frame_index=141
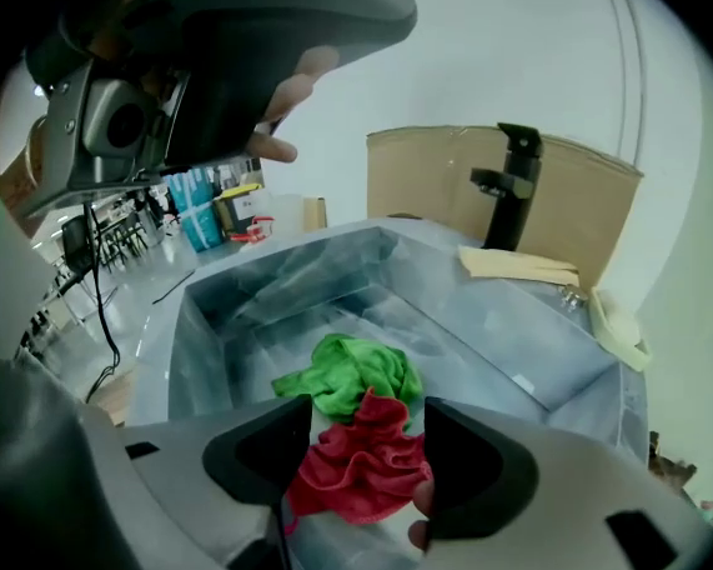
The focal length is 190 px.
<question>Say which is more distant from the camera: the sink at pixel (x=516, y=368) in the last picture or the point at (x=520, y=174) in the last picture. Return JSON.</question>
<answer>{"value": "sink at pixel (x=516, y=368) in the last picture"}</answer>
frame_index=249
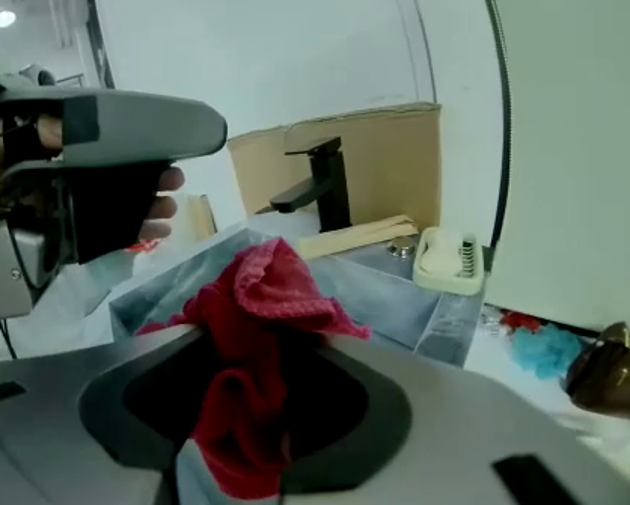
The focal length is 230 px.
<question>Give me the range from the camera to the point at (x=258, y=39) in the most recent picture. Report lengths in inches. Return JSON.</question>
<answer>{"value_in": 15.2}</answer>
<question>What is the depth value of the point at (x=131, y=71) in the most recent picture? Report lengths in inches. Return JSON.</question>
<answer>{"value_in": 33.9}</answer>
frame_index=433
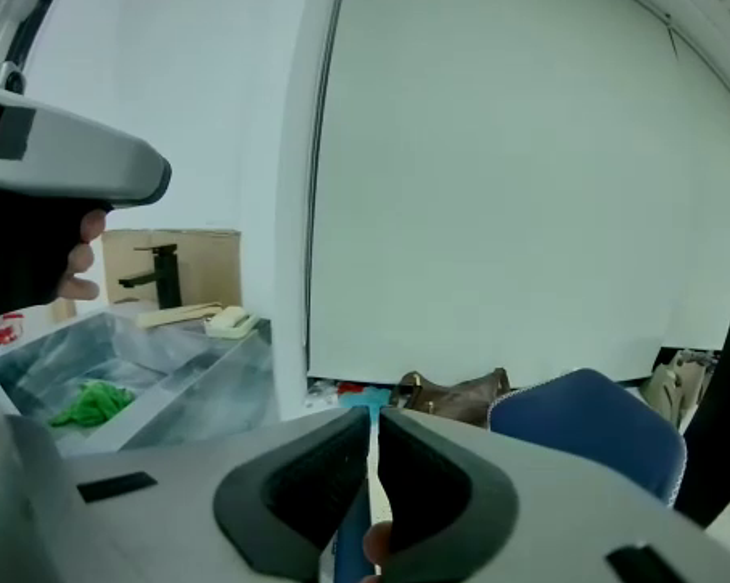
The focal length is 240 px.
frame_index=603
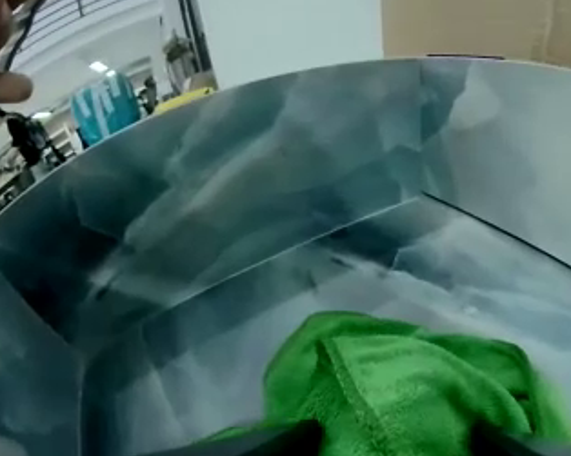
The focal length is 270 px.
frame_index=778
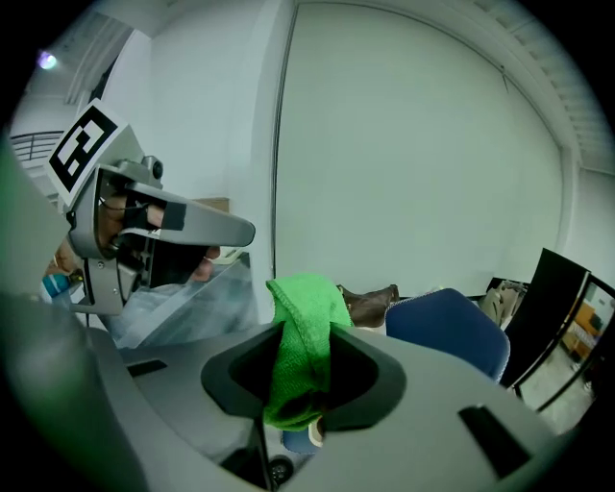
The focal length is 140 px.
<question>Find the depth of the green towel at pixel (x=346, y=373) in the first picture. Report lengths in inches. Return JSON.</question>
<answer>{"value_in": 7.4}</answer>
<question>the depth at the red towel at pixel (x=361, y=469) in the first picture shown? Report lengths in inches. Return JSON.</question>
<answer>{"value_in": 4.7}</answer>
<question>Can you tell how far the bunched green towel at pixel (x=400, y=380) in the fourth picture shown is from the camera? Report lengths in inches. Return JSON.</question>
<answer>{"value_in": 3.0}</answer>
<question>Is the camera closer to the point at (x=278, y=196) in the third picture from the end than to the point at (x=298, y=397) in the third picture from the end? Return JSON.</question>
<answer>{"value": true}</answer>
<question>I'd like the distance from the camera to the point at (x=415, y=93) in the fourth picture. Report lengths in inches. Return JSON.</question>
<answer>{"value_in": 8.7}</answer>
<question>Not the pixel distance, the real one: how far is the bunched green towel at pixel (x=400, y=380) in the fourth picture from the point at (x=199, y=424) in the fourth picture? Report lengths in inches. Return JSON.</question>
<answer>{"value_in": 4.4}</answer>
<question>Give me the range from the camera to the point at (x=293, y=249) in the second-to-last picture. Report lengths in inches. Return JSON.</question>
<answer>{"value_in": 9.5}</answer>
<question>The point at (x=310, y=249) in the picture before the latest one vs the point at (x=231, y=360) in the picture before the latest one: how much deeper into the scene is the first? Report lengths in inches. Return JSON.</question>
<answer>{"value_in": 3.0}</answer>
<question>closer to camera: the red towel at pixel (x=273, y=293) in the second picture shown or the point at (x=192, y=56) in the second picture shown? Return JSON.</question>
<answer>{"value": "red towel at pixel (x=273, y=293) in the second picture shown"}</answer>
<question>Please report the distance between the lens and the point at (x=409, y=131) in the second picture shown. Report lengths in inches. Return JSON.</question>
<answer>{"value_in": 12.8}</answer>
